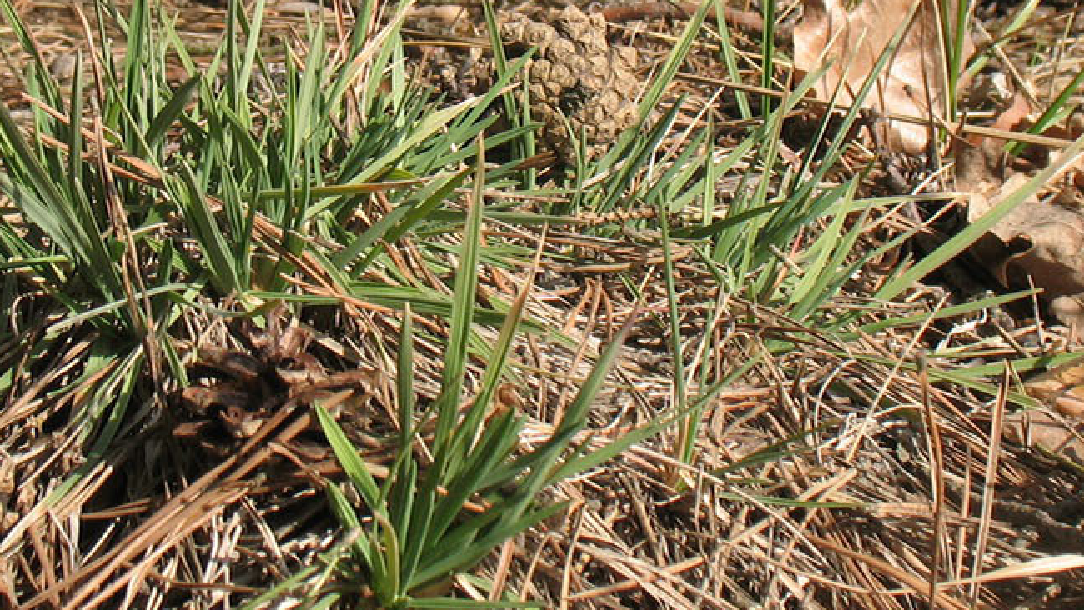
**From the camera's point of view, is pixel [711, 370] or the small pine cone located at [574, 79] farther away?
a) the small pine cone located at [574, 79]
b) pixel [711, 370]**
a)

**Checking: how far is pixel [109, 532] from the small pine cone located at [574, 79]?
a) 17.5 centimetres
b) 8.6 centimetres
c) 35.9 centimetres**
a)

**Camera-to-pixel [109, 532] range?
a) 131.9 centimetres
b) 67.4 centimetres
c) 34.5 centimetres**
c)

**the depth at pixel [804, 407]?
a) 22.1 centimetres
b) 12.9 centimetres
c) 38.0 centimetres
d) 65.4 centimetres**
c)

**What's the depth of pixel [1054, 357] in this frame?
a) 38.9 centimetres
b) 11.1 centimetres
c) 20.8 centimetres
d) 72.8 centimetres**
a)

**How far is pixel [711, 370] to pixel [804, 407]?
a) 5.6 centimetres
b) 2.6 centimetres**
b)

